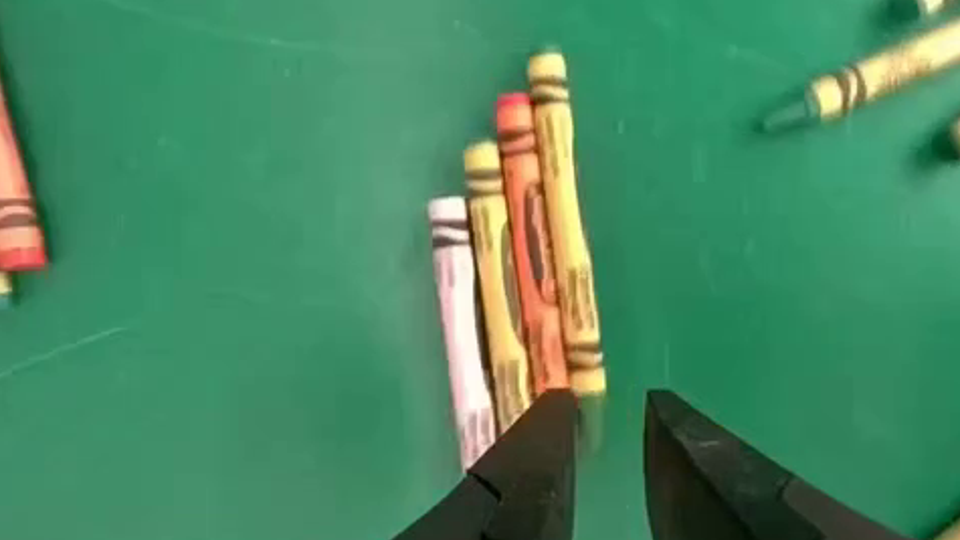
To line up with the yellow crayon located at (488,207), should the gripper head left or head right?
Left.

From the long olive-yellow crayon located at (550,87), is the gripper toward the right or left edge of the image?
Right.

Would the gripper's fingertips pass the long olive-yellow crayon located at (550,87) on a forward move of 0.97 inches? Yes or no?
No.

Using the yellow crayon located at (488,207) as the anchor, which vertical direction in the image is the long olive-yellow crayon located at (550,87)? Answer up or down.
Up.

